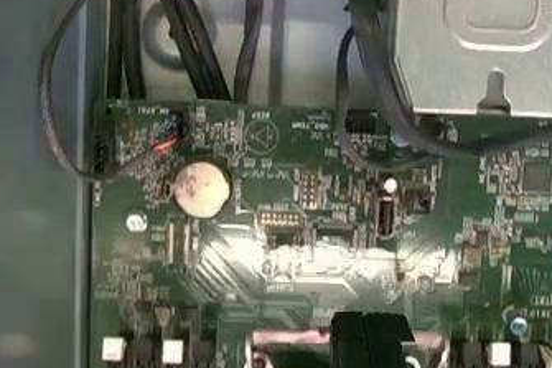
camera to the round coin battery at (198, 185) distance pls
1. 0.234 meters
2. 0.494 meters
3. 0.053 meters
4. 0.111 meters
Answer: 1.
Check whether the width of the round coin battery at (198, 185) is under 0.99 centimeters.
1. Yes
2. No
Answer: 2.
